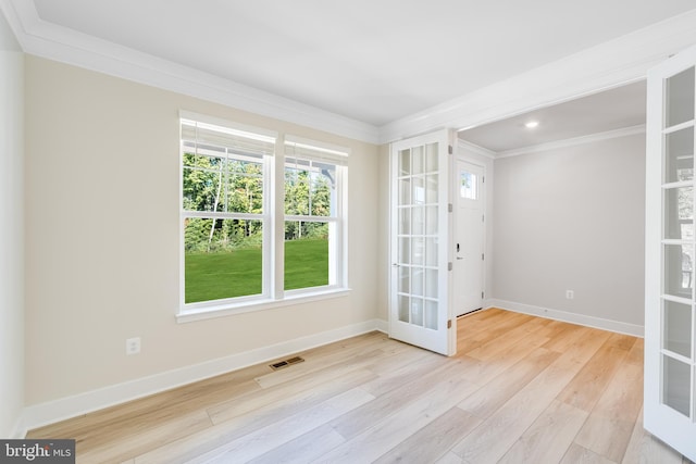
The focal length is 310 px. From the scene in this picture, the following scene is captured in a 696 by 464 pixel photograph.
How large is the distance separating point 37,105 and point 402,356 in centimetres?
355

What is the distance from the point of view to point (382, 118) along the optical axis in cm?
369

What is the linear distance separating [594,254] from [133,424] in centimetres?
531

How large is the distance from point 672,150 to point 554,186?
2.91 metres

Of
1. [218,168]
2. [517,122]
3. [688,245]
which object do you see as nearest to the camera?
[688,245]

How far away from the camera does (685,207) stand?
1768mm

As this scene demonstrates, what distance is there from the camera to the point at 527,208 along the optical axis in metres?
4.82

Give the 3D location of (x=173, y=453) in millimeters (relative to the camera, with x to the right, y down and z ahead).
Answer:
(-1003, 1275, 1776)

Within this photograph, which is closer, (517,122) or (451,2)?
(451,2)

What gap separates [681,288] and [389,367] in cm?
214

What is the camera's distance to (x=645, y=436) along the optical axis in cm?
193

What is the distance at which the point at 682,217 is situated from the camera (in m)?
1.78

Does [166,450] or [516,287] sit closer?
[166,450]

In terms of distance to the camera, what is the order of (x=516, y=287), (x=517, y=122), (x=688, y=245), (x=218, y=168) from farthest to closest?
(x=516, y=287) > (x=517, y=122) > (x=218, y=168) > (x=688, y=245)

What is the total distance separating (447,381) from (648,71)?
2632 millimetres

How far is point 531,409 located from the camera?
2260mm

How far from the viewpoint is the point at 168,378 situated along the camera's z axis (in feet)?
8.18

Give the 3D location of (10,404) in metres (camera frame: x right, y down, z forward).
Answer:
(-1.87, 0.96, 1.71)

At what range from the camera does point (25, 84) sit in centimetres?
197

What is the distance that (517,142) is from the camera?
4.55m

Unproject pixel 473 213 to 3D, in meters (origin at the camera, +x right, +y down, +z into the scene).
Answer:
(1.98, -0.29, 4.87)

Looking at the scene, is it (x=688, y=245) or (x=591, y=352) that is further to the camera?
(x=591, y=352)

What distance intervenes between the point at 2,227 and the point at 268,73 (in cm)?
200
